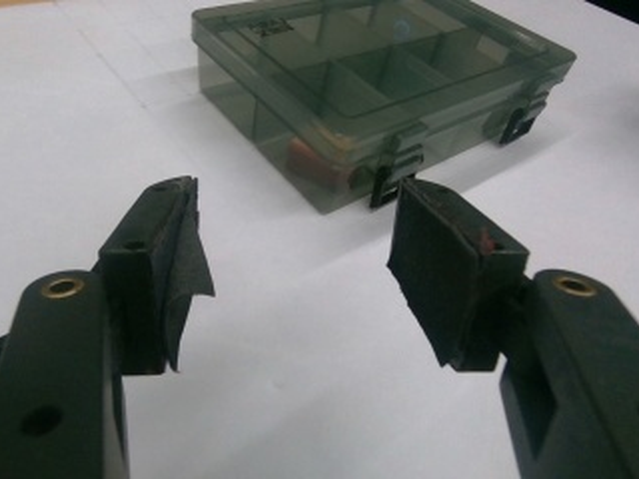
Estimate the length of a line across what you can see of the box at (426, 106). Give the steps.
Actual span ≈ 19.7 cm
Edges: (218, 106), (544, 106)
Span in pixels = 544 − 218 = 326 px
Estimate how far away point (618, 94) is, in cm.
35.2
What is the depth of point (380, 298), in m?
0.189
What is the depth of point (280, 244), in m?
0.202
